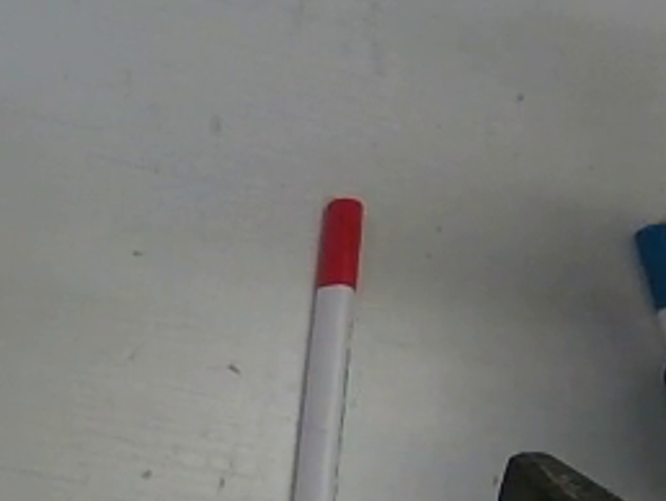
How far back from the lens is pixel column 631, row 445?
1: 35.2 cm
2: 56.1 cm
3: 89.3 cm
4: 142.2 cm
1
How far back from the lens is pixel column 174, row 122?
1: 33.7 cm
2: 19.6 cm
1
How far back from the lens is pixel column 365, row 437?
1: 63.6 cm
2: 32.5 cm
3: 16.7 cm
2
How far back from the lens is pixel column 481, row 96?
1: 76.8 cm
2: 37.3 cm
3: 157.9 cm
2
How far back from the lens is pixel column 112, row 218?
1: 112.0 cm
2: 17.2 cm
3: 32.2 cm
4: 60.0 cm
3
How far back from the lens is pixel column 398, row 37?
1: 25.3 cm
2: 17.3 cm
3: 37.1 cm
3
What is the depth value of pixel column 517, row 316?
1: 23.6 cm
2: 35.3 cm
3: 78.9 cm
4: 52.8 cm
2
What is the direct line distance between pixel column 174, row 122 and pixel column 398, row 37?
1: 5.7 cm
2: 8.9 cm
2
